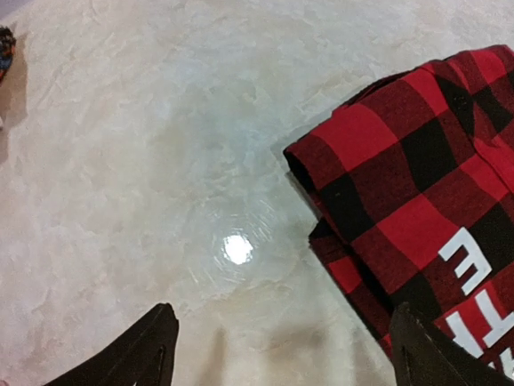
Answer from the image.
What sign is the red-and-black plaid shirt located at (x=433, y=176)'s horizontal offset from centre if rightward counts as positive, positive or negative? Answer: positive
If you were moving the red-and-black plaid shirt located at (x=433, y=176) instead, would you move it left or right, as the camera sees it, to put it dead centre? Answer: left
